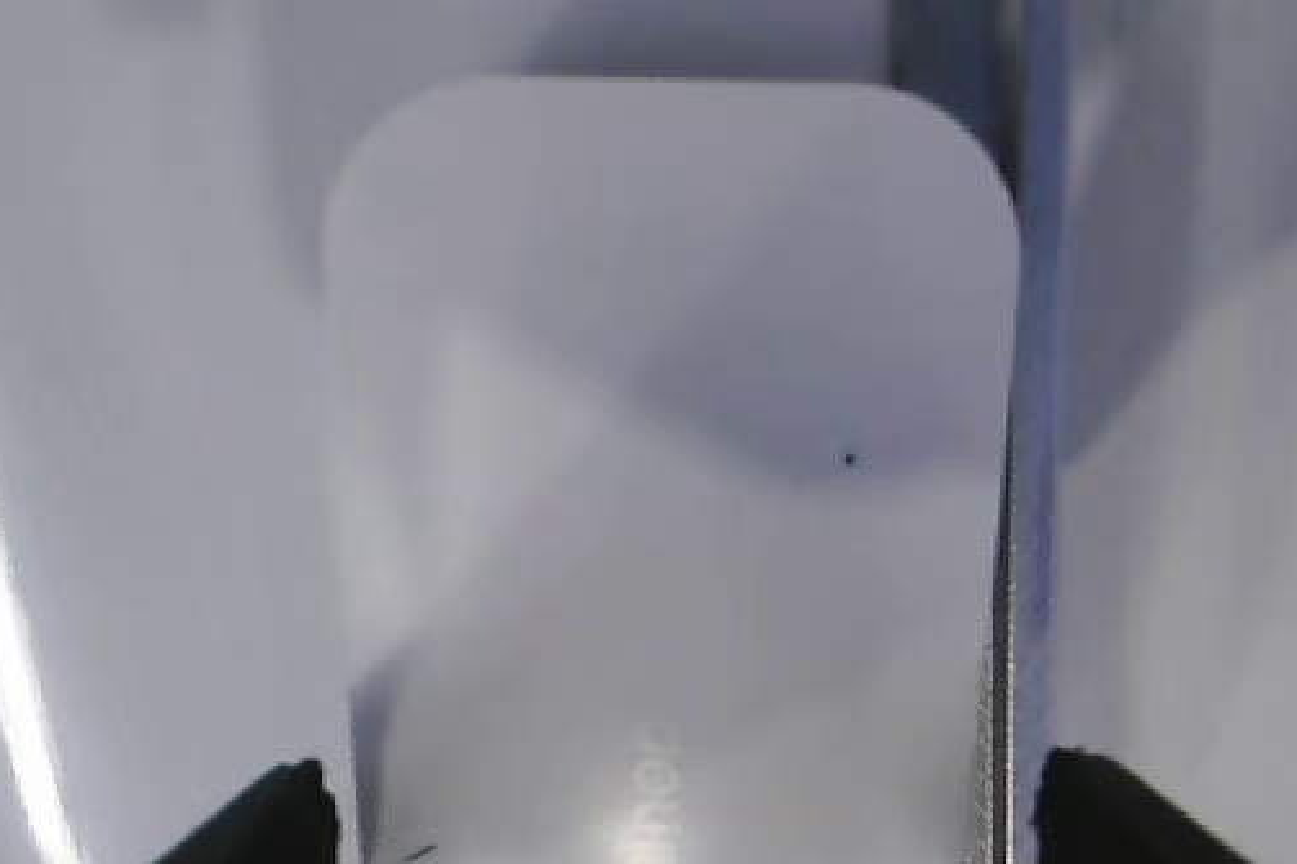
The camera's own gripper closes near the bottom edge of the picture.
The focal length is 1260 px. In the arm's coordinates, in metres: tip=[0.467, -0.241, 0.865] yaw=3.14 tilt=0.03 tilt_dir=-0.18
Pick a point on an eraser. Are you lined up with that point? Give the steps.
Eraser: at (674, 591)
Going straight down, the gripper lands at: (680, 813)
Error right in the image ≈ 0.000 m
Error up in the image ≈ 0.023 m
Image right, in the arm's axes = (cos(yaw), sin(yaw)) = (cos(3.14), sin(3.14)) = (-1.000, 0.002)
Image up, in the arm's axes = (-sin(yaw), cos(yaw)) = (-0.002, -1.000)
Move = error right * image right + error up * image up = 0.000 * (-1.000, 0.002) + 0.023 * (-0.002, -1.000) = (0.000, -0.023) m
Target = tip + move = (0.467, -0.241) + (0.000, -0.023) = (0.467, -0.264) m
Length of the move = sqrt(0.000^2 + (-0.023)^2) = 0.023 m
Lined up (within 0.02 m)? 0.023 >= 0.02, so no
